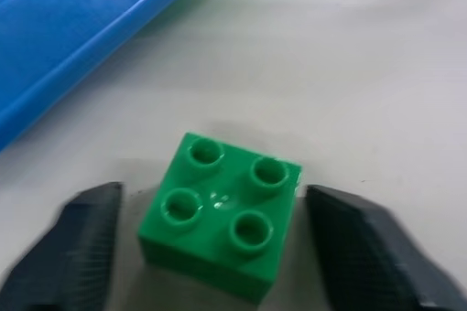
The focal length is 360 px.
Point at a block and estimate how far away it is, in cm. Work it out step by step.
Location: (222, 214)
Edge pixels: (196, 278), (248, 150)
Size in the image = √((248 - 196)² + (278 - 150)²) = 138 px
Physical size ≈ 3.4 cm
Distance from the camera = focal length · physical size / size in the image = 360 · 3.4 / 138 = 8.9 cm
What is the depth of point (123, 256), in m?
0.10
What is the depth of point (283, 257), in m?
0.09
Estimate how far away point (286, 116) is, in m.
0.12
